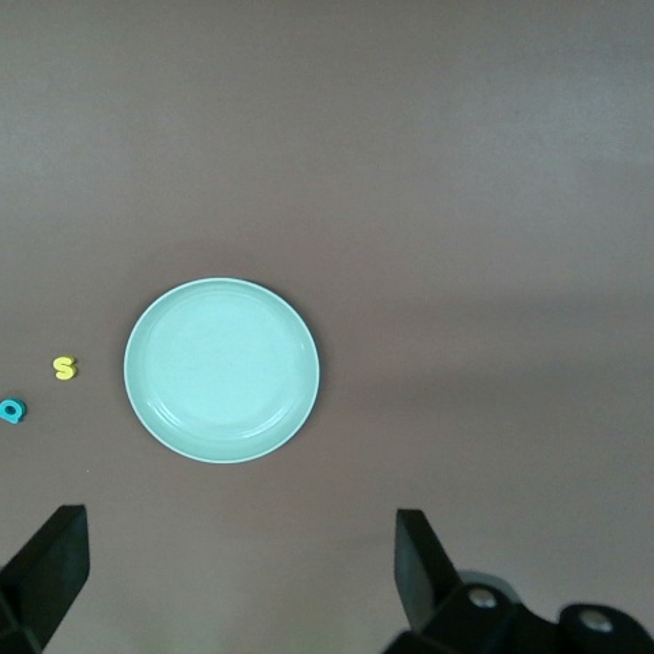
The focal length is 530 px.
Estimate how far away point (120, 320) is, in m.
0.54
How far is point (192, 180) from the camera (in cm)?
51.2
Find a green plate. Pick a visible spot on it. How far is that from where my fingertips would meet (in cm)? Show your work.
Where the fingertips would meet: at (246, 521), depth: about 16.4 cm
Green plate: at (222, 369), depth: about 55.5 cm
Ahead = object depth - fingertip depth = 55.5 - 16.4 = 39.1 cm
Right of the fingertips: about -5.1 cm
Down from the fingertips: about -1.7 cm
Straight-line distance = sqrt(ahead^2 + right^2 + down^2) = sqrt(39.1^2 + (-5.1)^2 + (-1.7)^2) = 39.5 cm
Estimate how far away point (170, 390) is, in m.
0.56
